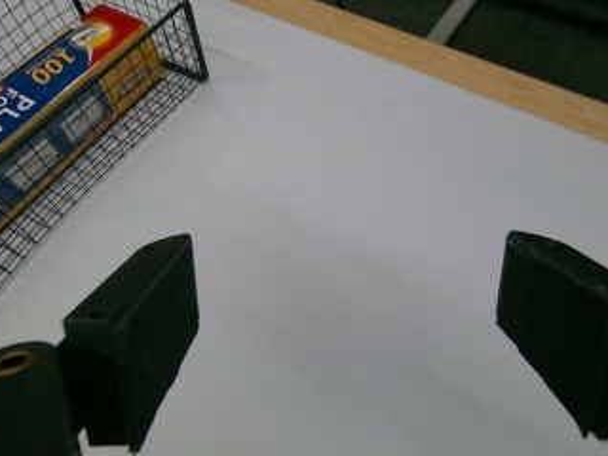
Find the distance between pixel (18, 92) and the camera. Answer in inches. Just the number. 11.9
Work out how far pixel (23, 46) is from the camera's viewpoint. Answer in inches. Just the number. 16.4
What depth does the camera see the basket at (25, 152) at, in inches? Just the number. 11.4
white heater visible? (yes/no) no
